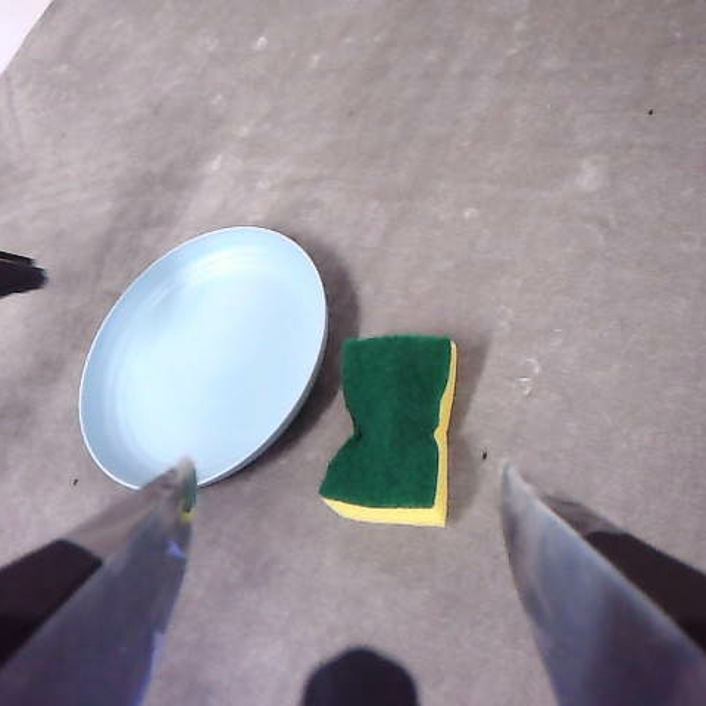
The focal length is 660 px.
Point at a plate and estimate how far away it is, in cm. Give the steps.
Pixel: (206, 353)
Edge pixels: (99, 465), (308, 256)
Apparent span = sqrt((308 - 99)^2 + (465 - 256)^2) = 296 px
Physical span ≈ 19.5 cm
Depth = focal length * physical span / apparent span = 660 * 19.5 / 296 = 43.5 cm
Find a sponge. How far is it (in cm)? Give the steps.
Pixel: (386, 477)
Edge pixels: (381, 521), (393, 336)
Apparent span = sqrt((393 - 381)^2 + (521 - 336)^2) = 185 px
Physical span ≈ 10.3 cm
Depth = focal length * physical span / apparent span = 660 * 10.3 / 185 = 36.7 cm
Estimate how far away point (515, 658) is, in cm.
31.5
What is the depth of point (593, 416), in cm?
34.7
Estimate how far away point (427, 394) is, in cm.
35.8
